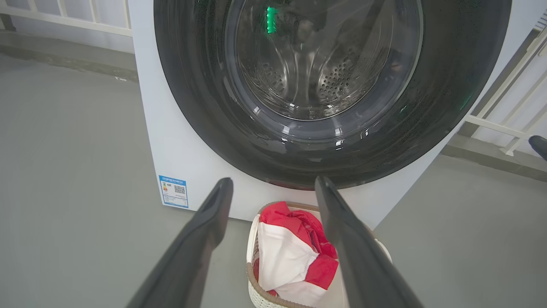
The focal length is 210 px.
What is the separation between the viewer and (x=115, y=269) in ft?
1.363

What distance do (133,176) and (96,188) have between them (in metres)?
0.094

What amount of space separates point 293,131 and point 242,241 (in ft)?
1.051

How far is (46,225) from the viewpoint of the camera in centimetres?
43.0

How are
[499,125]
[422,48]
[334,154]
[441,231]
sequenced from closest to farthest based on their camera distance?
[422,48], [334,154], [441,231], [499,125]

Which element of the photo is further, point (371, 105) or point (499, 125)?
point (499, 125)

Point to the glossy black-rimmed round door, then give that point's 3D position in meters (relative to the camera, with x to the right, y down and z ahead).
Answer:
(299, 147), at (0.050, -0.032, 0.423)

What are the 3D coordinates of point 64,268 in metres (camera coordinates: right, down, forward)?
(-0.423, 0.212, 0.387)

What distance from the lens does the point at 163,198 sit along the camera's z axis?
562 millimetres

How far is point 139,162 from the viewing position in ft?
2.069

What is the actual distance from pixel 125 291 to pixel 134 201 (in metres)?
0.222

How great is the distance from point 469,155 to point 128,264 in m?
1.830

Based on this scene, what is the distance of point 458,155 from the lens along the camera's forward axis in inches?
51.57

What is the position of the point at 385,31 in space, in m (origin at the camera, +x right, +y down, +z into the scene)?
(0.172, -0.206, 0.314)

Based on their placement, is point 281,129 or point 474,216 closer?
point 281,129

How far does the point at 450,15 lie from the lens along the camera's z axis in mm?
265

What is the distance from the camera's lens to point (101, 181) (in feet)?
1.809

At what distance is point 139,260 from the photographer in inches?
17.33
